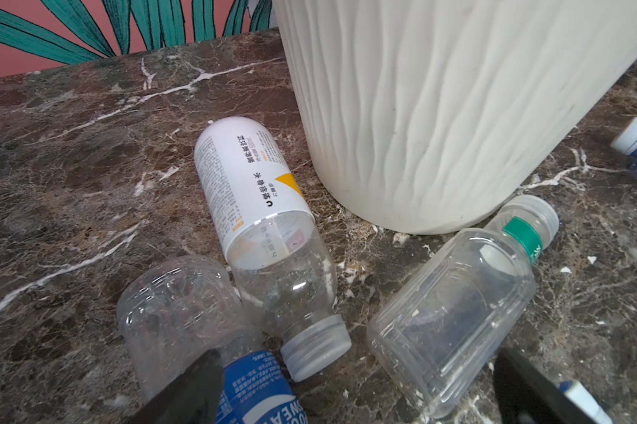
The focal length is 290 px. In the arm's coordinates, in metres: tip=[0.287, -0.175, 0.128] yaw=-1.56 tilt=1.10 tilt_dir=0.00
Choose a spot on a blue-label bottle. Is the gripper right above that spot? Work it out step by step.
Blue-label bottle: at (260, 413)
Where the gripper would land: (348, 396)
Error right in the image ~ -0.042 m
Error up in the image ~ -0.010 m
Image right, in the arm's axes = (cos(yaw), sin(yaw)) = (cos(-1.56), sin(-1.56)) = (0.011, -1.000)
Image up, in the arm's axes = (-sin(yaw), cos(yaw)) = (1.000, 0.011)
Move = error right * image right + error up * image up = -0.042 * (0.011, -1.000) + (-0.010) * (1.000, 0.011) = (-0.010, 0.042) m
Goal = tip + move = (0.287, -0.175) + (-0.010, 0.042) = (0.277, -0.133) m
Length of the move = sqrt((-0.010)**2 + 0.042**2) = 0.043 m
Lined up (within 0.02 m)? 0.043 >= 0.02, so no
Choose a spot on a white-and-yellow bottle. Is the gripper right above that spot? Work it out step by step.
White-and-yellow bottle: at (247, 180)
Where the gripper would land: (348, 396)
Error right in the image ~ -0.070 m
Error up in the image ~ 0.113 m
Image right, in the arm's axes = (cos(yaw), sin(yaw)) = (cos(-1.56), sin(-1.56)) = (0.011, -1.000)
Image up, in the arm's axes = (-sin(yaw), cos(yaw)) = (1.000, 0.011)
Move = error right * image right + error up * image up = -0.070 * (0.011, -1.000) + 0.113 * (1.000, 0.011) = (0.112, 0.071) m
Goal = tip + move = (0.287, -0.175) + (0.112, 0.071) = (0.399, -0.104) m
Length of the move = sqrt(0.112**2 + 0.071**2) = 0.133 m
Lined up (within 0.02 m)? 0.133 >= 0.02, so no
